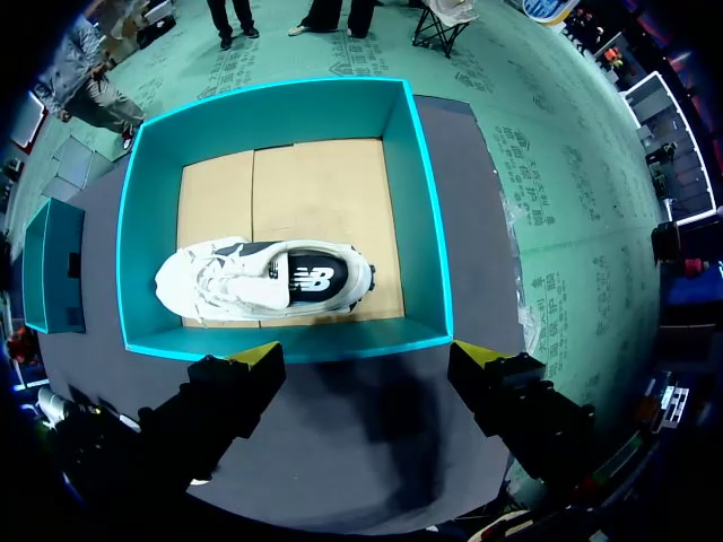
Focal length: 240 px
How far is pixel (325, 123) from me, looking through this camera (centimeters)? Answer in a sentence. The z-distance from the camera to pixel (325, 123) is 30.2 centimeters.
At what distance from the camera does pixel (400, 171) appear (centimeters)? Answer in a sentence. As far as I can tell, pixel (400, 171) is 29.3 centimeters from the camera.
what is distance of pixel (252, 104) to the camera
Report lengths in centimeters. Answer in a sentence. Looking through the camera, pixel (252, 104) is about 22.8 centimeters away.
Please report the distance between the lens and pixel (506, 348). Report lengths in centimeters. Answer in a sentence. Pixel (506, 348) appears at a camera distance of 36.3 centimeters.
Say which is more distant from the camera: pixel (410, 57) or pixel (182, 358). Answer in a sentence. For pixel (410, 57) versus pixel (182, 358), the deeper object is pixel (410, 57).
